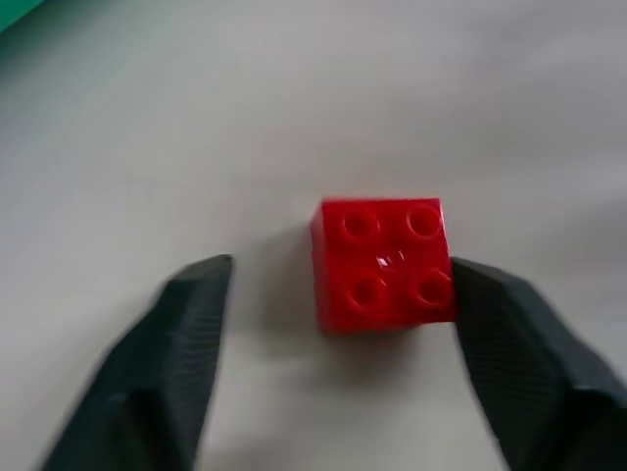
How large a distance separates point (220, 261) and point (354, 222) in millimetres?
34

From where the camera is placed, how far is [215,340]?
8.3 cm

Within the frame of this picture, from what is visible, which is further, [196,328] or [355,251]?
[355,251]

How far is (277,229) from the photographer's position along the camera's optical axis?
112mm

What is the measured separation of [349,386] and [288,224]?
0.047 metres

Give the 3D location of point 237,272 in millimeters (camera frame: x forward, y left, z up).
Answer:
(107, 21, -10)

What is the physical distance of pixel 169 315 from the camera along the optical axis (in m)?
0.069

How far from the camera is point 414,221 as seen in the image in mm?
97

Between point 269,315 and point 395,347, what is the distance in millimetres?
35

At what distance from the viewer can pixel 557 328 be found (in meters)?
0.066

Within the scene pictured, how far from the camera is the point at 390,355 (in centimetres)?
10.3

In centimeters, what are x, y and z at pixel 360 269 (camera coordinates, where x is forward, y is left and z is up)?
(9.2, -1.1, -0.8)

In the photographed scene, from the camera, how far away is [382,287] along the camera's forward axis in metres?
0.091

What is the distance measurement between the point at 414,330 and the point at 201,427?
60 millimetres

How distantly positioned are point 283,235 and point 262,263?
0.010m

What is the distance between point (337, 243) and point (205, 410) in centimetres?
4.6

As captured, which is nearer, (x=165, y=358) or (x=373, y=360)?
(x=165, y=358)

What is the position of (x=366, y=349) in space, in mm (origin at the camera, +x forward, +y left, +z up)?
(103, -14, -30)

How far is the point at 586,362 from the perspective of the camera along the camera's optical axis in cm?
6.2

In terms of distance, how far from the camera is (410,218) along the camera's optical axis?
0.097 metres

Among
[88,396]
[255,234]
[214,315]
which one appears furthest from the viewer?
[255,234]

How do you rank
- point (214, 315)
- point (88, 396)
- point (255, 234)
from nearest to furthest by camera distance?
point (88, 396), point (214, 315), point (255, 234)

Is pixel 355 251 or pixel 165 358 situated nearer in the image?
pixel 165 358
